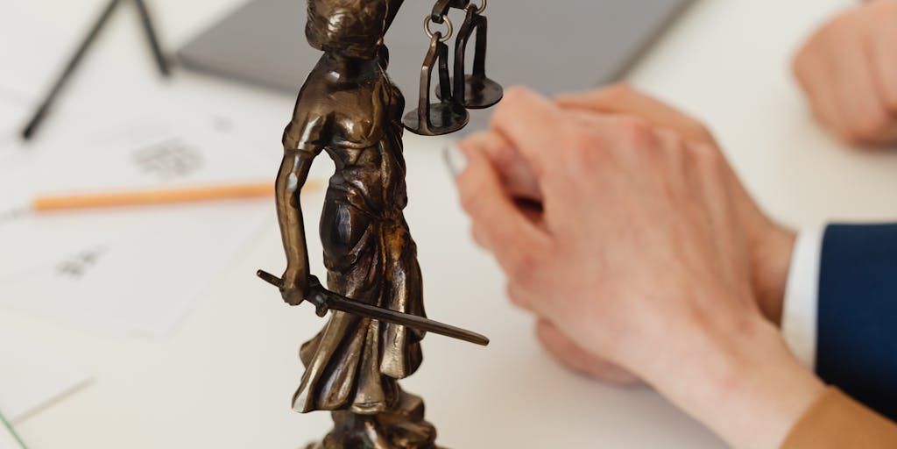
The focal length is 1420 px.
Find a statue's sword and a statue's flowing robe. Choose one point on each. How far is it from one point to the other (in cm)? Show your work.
Statue's sword: at (374, 311), depth ≈ 48.8 cm
Statue's flowing robe: at (359, 240), depth ≈ 48.7 cm
Offset in the image plane ≈ 2.5 cm
Depth offset = 48.8 − 48.7 = 0.1 cm
Straight-line distance = √(offset in the image plane² + depth offset²) = √(2.5² + 0.1²) = 2.5 cm
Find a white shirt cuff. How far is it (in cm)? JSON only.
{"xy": [804, 297], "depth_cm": 64.9}
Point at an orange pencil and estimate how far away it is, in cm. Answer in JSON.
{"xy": [157, 196], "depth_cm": 74.0}
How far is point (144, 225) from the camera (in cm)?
72.6
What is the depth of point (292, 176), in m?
0.463
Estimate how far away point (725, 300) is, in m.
0.611
